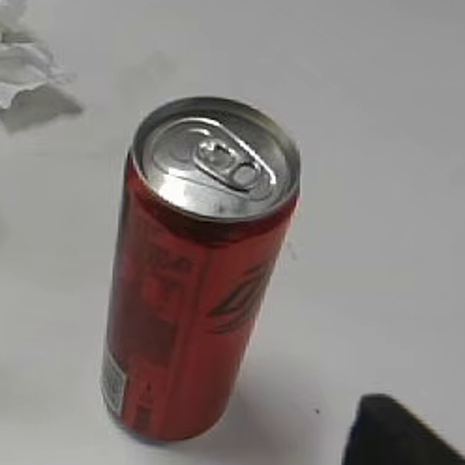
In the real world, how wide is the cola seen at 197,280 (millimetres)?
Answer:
52 millimetres
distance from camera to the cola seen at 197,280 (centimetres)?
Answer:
The camera is 28.4 centimetres from the cola seen at 197,280.
